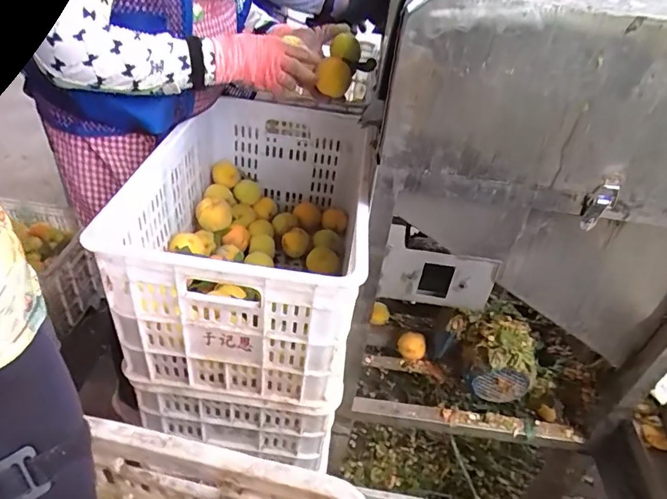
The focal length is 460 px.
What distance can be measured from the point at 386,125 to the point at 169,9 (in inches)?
14.53

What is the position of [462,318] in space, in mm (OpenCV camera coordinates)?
(307, 165, 1099)

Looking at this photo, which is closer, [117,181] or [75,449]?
[75,449]

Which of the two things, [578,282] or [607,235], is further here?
[578,282]

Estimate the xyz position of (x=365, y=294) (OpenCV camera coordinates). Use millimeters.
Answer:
(59, 82, 840)

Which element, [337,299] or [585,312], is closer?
[337,299]

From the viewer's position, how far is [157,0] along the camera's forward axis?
0.668m

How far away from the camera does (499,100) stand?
2.201ft

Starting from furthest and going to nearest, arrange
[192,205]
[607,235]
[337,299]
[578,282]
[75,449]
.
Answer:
[192,205] → [578,282] → [607,235] → [337,299] → [75,449]

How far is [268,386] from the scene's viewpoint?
73.4 cm

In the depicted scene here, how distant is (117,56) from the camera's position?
63.6 centimetres

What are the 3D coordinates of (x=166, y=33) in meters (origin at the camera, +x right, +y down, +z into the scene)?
(-0.244, -0.317, 0.678)

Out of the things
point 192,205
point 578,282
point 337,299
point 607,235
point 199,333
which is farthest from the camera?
point 192,205

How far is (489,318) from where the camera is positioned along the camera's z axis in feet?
3.472

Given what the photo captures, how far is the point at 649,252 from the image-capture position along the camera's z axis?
2.467 ft

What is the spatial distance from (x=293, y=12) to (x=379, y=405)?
952mm

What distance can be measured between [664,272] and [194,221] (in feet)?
2.804

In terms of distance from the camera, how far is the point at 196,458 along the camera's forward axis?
38.1cm

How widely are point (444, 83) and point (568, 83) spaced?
0.676 feet

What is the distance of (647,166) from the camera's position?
26.85 inches

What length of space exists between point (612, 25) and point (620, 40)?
3.7cm

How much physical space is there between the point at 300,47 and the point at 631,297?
0.728 m

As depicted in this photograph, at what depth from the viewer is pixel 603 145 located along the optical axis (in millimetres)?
635
